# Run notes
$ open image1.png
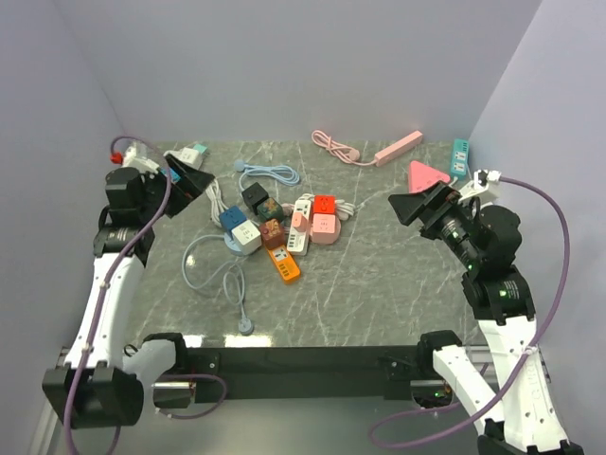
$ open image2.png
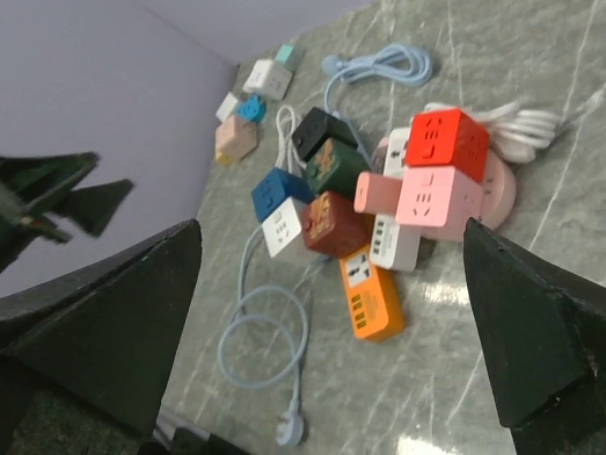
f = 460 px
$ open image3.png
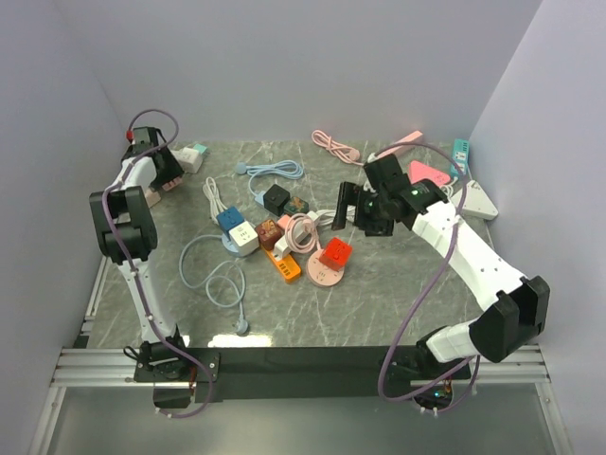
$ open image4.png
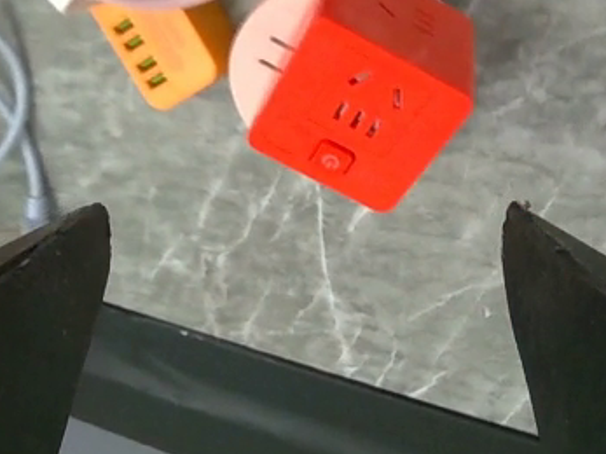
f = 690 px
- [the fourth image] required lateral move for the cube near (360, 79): right
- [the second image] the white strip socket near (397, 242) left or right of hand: right
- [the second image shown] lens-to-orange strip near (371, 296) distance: 51.3 cm
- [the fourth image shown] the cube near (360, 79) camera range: 21.8 cm
